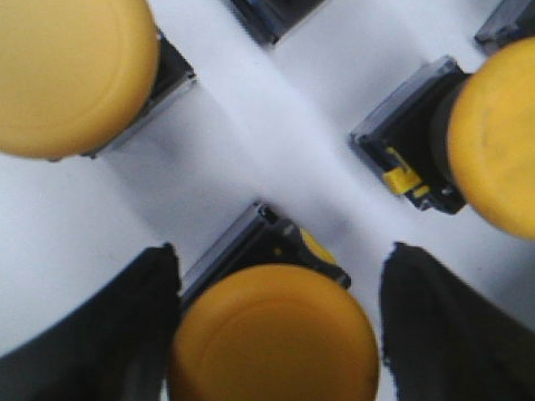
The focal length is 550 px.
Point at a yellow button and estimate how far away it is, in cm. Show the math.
Position in the image: (275, 343)
Edge pixels: (172, 357), (377, 357)
Size in pixels = 377 - 172 = 205 px
Physical size ~ 3.7 cm
Distance from the camera = focal length * physical size / size in pixels = 550 * 3.7 / 205 = 9.9 cm
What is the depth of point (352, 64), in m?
0.172
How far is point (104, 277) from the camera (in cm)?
16.5
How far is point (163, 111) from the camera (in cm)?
16.5
